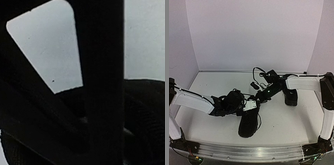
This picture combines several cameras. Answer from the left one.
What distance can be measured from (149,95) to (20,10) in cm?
7.3

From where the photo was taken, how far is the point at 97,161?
0.263ft

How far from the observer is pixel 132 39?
0.752 feet

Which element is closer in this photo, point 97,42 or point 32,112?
point 97,42

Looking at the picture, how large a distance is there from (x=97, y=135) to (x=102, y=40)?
31 mm

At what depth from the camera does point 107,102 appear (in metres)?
0.065

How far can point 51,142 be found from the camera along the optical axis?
7.6 cm

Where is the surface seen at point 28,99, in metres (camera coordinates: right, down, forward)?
(-0.018, 0.006, 0.087)

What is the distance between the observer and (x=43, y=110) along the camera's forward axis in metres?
0.086

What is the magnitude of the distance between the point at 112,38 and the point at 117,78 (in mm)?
11

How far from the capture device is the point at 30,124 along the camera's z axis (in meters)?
0.072

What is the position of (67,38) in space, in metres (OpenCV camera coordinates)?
(-0.018, -0.050, 0.298)

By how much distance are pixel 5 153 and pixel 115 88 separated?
8.7 centimetres

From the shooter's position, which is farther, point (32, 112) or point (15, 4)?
point (32, 112)

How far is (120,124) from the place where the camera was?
2.75 inches

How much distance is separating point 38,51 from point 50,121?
0.879 ft

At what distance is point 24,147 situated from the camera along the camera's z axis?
0.124m

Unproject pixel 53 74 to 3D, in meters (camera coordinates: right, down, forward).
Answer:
(-0.033, -0.009, 0.303)

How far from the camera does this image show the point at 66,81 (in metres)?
0.284

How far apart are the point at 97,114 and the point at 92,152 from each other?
17 mm
